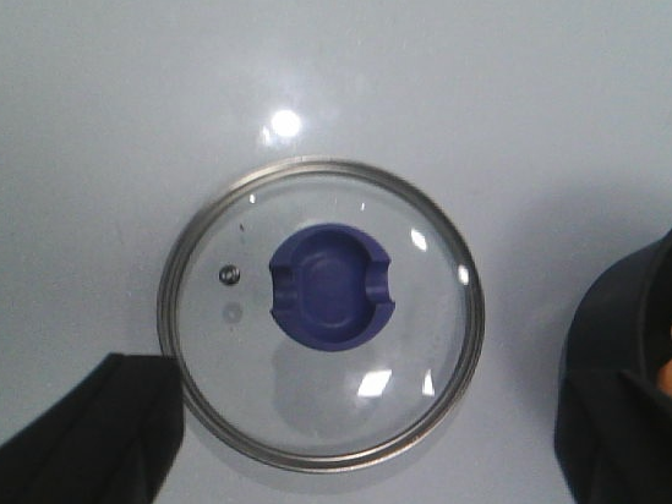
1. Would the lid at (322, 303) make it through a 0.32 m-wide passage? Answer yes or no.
Yes.
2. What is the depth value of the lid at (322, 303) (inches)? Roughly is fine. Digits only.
11
